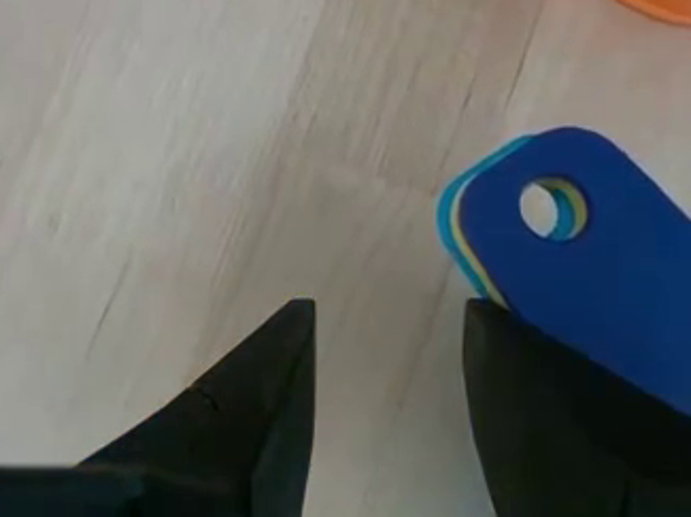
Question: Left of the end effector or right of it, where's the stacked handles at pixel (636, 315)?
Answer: I'm going with right.

